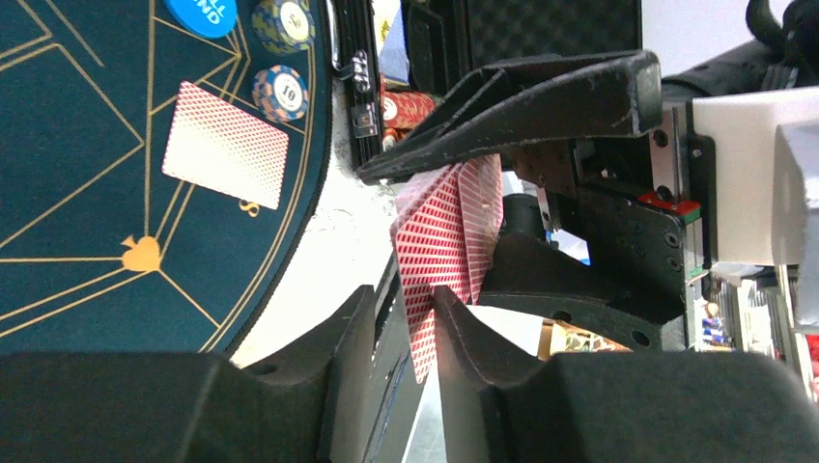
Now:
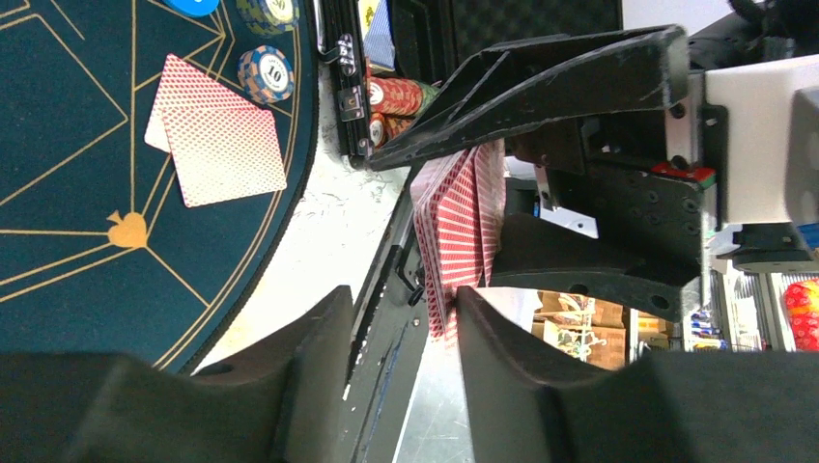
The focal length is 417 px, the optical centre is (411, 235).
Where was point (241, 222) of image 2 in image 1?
[253, 242]
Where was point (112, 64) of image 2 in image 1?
[130, 89]
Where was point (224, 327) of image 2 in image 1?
[234, 346]
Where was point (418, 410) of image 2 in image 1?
[424, 423]
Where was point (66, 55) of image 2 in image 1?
[85, 83]
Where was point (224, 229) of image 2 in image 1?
[236, 249]
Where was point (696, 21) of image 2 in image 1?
[718, 36]
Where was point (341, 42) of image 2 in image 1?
[356, 60]
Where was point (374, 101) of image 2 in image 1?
[387, 117]
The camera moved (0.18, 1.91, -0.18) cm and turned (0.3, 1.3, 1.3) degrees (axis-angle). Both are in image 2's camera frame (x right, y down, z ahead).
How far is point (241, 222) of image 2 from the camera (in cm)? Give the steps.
Match in image 1: (253, 242)
Lens distortion: small
Without the rotation = (253, 242) rotated by (-0.3, -1.3, -1.3) degrees = (242, 248)
Disparity in y = 248 - 222 = 26 px
Pixels from centre = 248 - 235 = 13 px
Depth = (focal length × move down - pixels from centre × move ahead) / disparity = (417 × 1.91 - 13 × (-0.18)) / 26 = (796.47 - (-2.34)) / 26 = 798.81 / 26 = 30.7 cm
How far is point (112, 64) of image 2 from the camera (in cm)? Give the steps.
Match in image 1: (130, 89)
Lens distortion: small
Without the rotation = (130, 89) rotated by (-0.3, -1.3, -1.3) degrees = (113, 96)
Disparity in y = 96 - 64 = 32 px
Pixels from centre = 96 - 235 = -139 px
Depth = (focal length × move down - pixels from centre × move ahead) / disparity = (417 × 1.91 - (-139) × (-0.18)) / 32 = (796.47 - 25.02) / 32 = 771.45 / 32 = 24.1 cm
